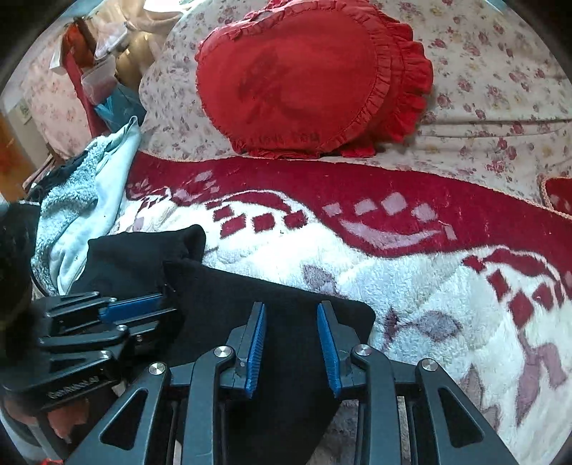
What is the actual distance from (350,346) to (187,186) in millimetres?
315

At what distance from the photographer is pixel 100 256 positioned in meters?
0.226

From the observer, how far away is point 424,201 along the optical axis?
0.555 ft

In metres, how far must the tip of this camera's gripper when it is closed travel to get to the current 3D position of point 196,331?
0.066

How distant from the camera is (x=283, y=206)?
0.218 meters

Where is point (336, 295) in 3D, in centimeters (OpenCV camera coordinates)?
(3.4, 2.8, 14.8)

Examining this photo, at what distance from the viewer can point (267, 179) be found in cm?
25.9

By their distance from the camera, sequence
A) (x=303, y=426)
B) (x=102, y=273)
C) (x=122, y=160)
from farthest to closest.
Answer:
(x=122, y=160)
(x=102, y=273)
(x=303, y=426)

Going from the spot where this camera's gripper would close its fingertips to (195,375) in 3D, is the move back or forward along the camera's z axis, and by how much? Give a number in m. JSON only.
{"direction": "back", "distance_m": 0.065}

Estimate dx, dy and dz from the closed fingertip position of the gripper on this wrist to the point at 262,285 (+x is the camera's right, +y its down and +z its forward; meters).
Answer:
(-0.017, -0.016, 0.012)

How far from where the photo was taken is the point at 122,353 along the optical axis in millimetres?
89

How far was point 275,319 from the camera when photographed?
130 millimetres

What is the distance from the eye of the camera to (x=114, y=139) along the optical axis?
46.5 centimetres

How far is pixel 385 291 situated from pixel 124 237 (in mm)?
303

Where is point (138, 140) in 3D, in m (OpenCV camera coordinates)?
(-0.430, -0.329, 0.468)

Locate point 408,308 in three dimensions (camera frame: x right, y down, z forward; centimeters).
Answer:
(7.6, 3.4, 12.1)

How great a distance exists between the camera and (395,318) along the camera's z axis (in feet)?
0.398

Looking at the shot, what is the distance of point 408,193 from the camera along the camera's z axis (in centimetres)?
18.2

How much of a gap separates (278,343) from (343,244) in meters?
0.092

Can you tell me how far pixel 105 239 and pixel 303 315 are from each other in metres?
0.307

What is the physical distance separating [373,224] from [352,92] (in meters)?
0.204

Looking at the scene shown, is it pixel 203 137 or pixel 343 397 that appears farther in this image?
pixel 203 137

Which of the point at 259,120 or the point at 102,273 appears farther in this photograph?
the point at 259,120

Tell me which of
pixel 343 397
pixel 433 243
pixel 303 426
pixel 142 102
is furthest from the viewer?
pixel 142 102

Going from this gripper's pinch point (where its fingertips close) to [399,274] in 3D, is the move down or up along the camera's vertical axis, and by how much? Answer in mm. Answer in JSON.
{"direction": "up", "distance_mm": 22}

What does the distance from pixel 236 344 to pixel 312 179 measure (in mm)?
198

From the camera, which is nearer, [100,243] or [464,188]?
[464,188]
